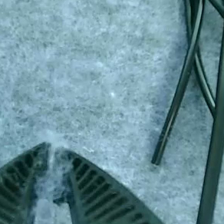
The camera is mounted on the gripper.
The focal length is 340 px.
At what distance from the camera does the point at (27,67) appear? 147 mm.
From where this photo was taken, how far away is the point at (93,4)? 153 mm.
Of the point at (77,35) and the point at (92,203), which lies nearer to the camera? The point at (92,203).
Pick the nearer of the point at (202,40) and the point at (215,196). The point at (215,196).
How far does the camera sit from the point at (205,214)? 130 mm.
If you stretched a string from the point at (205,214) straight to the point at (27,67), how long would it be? 91 mm.
